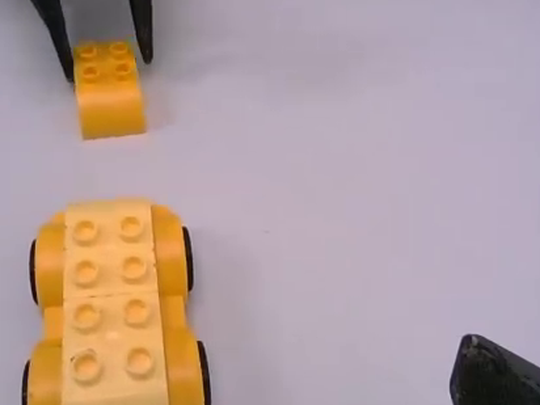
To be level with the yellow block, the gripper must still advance 7 inches.
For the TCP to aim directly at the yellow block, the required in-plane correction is 2 inches to the left and 0 inches up.
